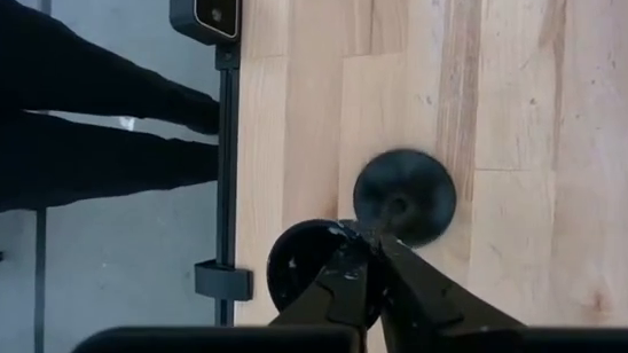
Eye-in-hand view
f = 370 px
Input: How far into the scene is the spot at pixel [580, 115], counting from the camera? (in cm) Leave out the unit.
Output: 21.3
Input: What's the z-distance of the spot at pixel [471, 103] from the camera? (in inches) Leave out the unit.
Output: 9.4
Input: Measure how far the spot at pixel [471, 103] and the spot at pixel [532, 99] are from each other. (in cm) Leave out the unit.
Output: 3.6
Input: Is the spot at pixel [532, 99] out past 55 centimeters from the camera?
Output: no
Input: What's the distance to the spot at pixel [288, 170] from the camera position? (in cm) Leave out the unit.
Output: 30.0
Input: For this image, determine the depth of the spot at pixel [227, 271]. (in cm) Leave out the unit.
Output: 31.1
